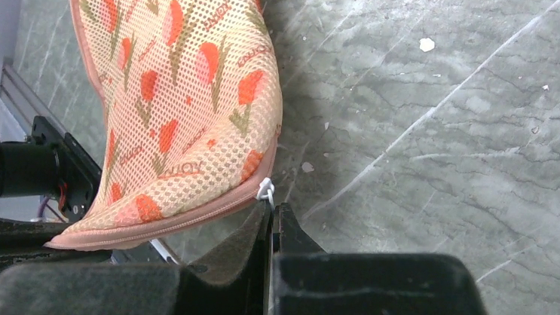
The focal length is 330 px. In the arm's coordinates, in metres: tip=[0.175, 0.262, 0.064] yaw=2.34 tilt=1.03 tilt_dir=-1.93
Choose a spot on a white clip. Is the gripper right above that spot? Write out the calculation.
White clip: pixel (265, 188)
Going straight down, the gripper lands at: (335, 202)
Error right in the picture ≈ -0.005 m
Error up in the picture ≈ 0.011 m
Picture right, in the arm's axes = (cos(yaw), sin(yaw)) = (cos(2.34), sin(2.34)) = (-0.696, 0.718)
Picture up, in the arm's axes = (-sin(yaw), cos(yaw)) = (-0.718, -0.696)
Move = error right × picture right + error up × picture up = -0.005 × (-0.696, 0.718) + 0.011 × (-0.718, -0.696) = (-0.004, -0.011) m
New position = tip + move = (0.175, 0.262) + (-0.004, -0.011) = (0.171, 0.251) m
Distance to move = √((-0.004)² + (-0.011)²) = 0.012 m
Lined up (within 0.02 m)? 0.012 < 0.02, so yes
